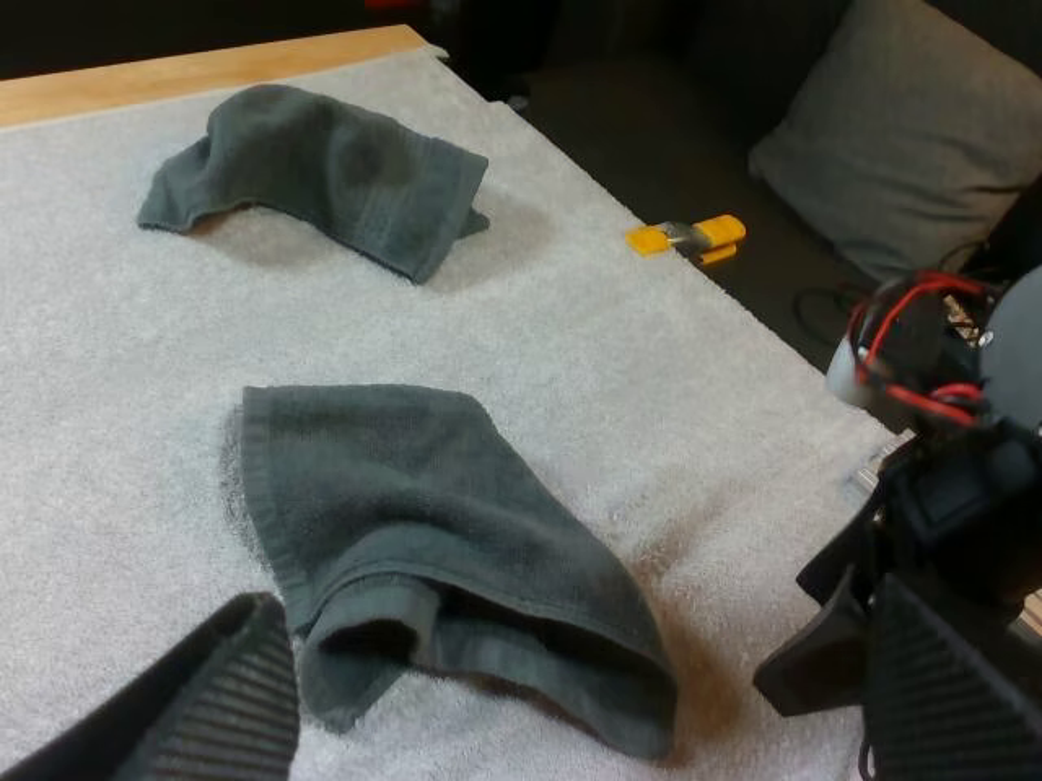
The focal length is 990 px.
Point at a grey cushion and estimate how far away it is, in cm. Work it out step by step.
Location: (906, 147)
Edge pixels: (810, 78), (1007, 211)
Apparent size = √((1007 - 810)² + (211 - 78)²) = 238 px
Real size ≈ 31.4 cm
Distance = focal length · real size / apparent size = 990 · 31.4 / 238 = 130.6 cm
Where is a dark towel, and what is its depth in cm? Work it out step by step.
Location: (420, 549)
Edge pixels: (265, 548), (633, 582)
Apparent size = √((633 - 265)² + (582 - 548)²) = 370 px
Real size ≈ 19.0 cm
Distance = focal length · real size / apparent size = 990 · 19.0 / 370 = 50.8 cm
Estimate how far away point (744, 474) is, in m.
0.664
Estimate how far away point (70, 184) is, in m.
0.651
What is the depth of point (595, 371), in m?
0.688
